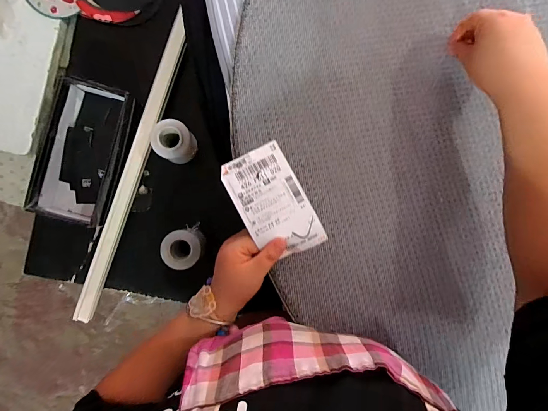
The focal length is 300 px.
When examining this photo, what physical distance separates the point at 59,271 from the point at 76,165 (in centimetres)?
22.0

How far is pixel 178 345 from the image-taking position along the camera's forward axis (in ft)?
1.15

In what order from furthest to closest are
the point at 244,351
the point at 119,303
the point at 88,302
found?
the point at 119,303 → the point at 88,302 → the point at 244,351

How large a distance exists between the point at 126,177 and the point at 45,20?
310 mm

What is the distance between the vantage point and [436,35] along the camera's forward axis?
366 millimetres

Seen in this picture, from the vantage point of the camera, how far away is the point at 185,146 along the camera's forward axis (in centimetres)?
48.5

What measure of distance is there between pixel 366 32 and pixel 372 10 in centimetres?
2.8

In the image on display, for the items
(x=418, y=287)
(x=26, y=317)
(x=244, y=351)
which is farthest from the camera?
(x=26, y=317)

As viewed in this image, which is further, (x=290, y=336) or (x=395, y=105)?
(x=395, y=105)

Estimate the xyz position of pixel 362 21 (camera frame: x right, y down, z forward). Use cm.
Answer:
(10.6, -21.8, 36.3)

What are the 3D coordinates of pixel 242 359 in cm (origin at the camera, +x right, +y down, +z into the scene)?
(-2.8, 13.9, 27.5)

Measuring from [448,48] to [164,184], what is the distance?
47.3 cm

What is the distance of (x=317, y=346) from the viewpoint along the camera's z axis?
294mm

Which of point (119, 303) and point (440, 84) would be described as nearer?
point (440, 84)

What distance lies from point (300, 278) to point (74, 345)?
149.0 cm

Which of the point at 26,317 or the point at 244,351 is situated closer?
the point at 244,351

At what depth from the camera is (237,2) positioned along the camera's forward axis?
36.1cm

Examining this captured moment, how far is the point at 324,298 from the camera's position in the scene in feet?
1.16

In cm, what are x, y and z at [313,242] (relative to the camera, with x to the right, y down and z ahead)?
(4.5, 4.2, 34.9)

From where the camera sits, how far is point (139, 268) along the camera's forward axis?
1.922ft

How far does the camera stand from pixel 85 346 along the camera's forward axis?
1324mm

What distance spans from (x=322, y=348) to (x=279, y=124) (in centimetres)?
24.5

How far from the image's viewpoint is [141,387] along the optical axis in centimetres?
32.8
